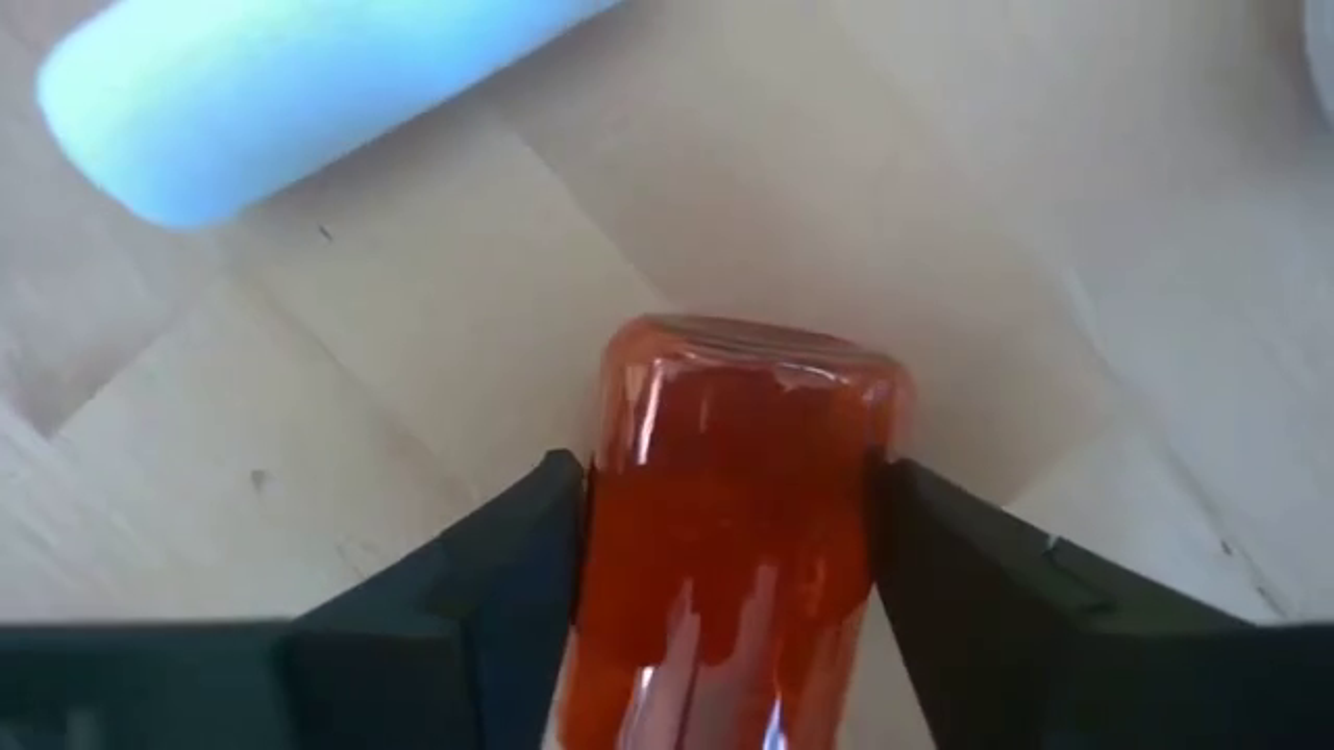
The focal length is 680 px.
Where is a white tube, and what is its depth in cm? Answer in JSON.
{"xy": [205, 96], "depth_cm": 8.0}
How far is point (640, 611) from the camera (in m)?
0.10
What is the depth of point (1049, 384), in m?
0.10
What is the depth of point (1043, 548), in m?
0.07
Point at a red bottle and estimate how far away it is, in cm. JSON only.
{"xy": [753, 409], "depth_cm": 9.0}
